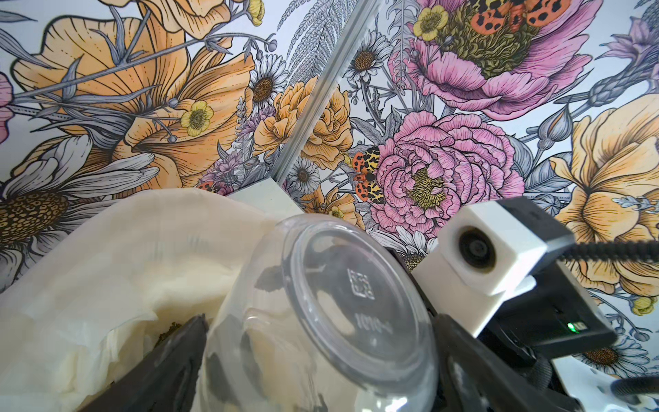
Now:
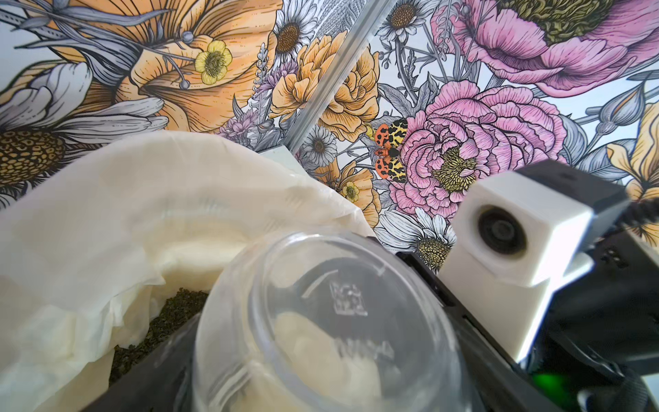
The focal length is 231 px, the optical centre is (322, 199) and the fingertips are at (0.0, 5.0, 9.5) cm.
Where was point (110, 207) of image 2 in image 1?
[107, 258]
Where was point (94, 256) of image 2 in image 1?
[95, 299]
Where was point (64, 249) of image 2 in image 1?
[71, 296]
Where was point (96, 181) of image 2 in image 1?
[97, 240]
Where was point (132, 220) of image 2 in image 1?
[127, 266]
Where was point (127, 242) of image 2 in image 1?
[122, 286]
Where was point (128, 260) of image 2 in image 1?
[122, 299]
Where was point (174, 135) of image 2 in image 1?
[159, 193]
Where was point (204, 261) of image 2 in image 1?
[192, 295]
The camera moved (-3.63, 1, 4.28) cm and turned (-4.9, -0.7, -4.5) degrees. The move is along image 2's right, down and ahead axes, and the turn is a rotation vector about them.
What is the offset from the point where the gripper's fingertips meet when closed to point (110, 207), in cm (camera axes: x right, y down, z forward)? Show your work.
In image 1: (107, 258)
Lens distortion: small, but non-square pixels can throw off triangulation
Depth ≈ 14.6 cm
Right of the camera = (x − centre x) × depth ÷ focal length = (110 − 322) × 14.6 ÷ 231 = -13.4 cm
Down from the camera = (y − centre y) × depth ÷ focal length = (207 − 199) × 14.6 ÷ 231 = 0.5 cm
Offset = (right, down, depth) − fingertips = (-13.4, 0.5, 14.6) − (0.0, 5.0, 9.5) = (-13.4, -4.5, 5.1) cm
If I closed now, would that point be between the fingertips? no
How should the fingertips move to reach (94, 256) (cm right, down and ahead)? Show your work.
In image 1: (95, 299)
Lens distortion: small
Without the rotation = (95, 299) rotated by (4.9, 0.7, 4.5) degrees = (101, 258)
Parallax in x = 101 − 94 = 7 px, too small to triangulate
Depth ≈ 14.1 cm
Right of the camera ≈ -13.9 cm
Down from the camera ≈ 3.3 cm
Offset = (right, down, depth) − fingertips = (-13.9, 3.3, 14.1) − (0.0, 5.0, 9.5) = (-13.9, -1.7, 4.6) cm
If I closed now, would that point be between the fingertips? no
